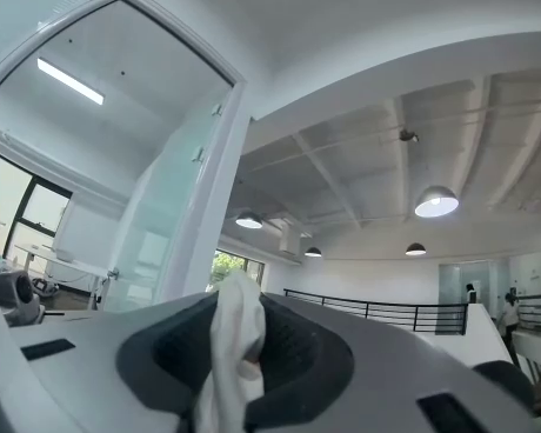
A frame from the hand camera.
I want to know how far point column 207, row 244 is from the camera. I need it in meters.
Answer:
0.659
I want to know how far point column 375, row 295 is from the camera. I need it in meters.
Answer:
4.465
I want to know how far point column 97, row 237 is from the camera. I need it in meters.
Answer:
2.171
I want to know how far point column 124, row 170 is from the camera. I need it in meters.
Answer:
2.482
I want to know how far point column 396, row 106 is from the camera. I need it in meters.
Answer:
1.874
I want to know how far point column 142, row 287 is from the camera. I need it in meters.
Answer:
0.608
